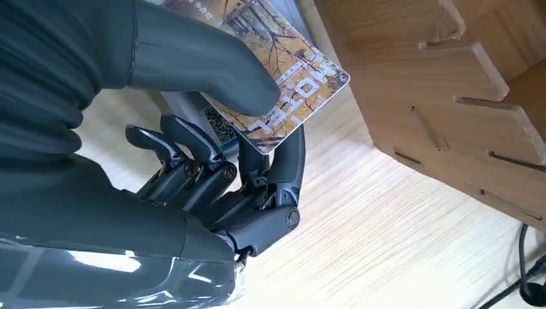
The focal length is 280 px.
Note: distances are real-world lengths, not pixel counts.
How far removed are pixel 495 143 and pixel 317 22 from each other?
0.413ft

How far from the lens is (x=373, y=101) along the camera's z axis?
0.18 m

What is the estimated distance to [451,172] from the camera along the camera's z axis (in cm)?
13.9

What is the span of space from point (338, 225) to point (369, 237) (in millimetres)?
40

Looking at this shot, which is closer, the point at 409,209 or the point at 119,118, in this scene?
the point at 119,118

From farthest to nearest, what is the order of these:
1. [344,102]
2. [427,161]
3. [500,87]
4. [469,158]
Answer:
[344,102] > [427,161] > [469,158] > [500,87]

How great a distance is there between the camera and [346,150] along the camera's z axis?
8.42 inches

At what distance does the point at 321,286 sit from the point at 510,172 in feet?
0.65

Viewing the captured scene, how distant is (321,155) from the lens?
0.686 feet

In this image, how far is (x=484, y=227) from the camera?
308 millimetres

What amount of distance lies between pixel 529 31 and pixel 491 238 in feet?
0.86

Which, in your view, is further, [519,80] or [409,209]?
[409,209]

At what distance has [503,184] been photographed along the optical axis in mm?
110

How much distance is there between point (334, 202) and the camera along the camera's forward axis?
0.23 m

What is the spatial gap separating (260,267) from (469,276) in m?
0.28

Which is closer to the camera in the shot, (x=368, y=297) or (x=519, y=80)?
(x=519, y=80)

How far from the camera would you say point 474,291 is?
0.35 metres

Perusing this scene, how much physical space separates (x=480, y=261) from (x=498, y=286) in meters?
0.08

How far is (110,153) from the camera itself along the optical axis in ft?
0.58

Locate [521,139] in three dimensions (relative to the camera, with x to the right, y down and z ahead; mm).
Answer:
(83, -6, 93)

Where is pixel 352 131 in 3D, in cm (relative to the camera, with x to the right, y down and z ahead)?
(5.9, -1.9, 20.9)

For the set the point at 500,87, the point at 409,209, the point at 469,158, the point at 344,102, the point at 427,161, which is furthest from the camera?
the point at 409,209

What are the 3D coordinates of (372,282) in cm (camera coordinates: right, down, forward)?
(10.0, 12.7, 28.0)
